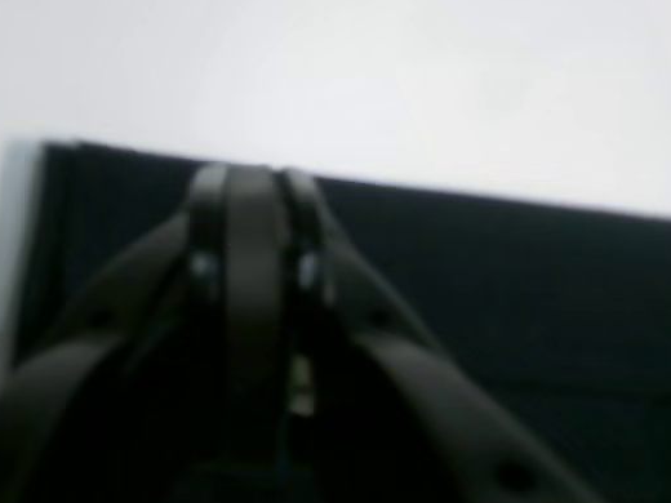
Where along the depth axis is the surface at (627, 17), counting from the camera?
Close to 0.261 metres.
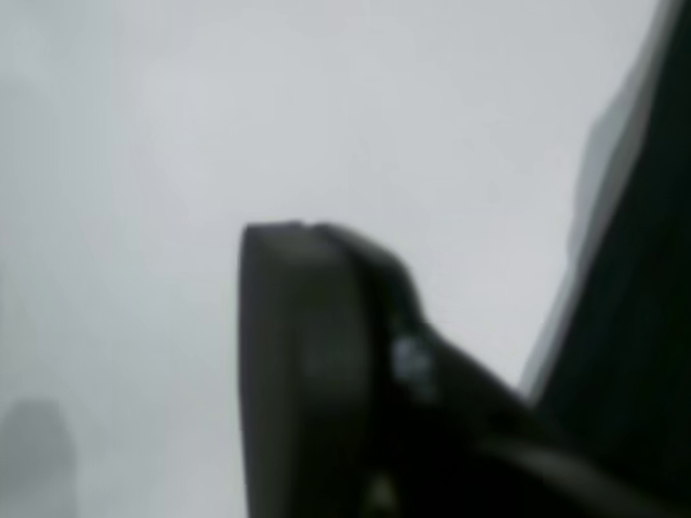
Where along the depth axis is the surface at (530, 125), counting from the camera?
Close to 0.250 metres.
